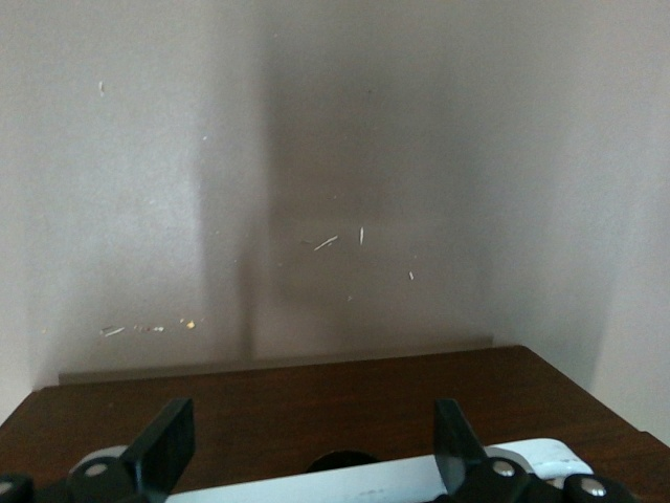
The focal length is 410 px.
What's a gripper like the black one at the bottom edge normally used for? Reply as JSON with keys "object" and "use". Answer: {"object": "gripper", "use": "grasping and holding objects"}
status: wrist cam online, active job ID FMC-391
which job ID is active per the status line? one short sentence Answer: The active job ID is FMC-391.
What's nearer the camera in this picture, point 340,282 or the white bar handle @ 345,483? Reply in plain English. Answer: Looking at point 340,282 and the white bar handle @ 345,483, what sits nearer the lens is the white bar handle @ 345,483.
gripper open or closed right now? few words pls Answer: Open, fingers apart
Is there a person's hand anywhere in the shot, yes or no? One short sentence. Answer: No, there's no hand in the shot.
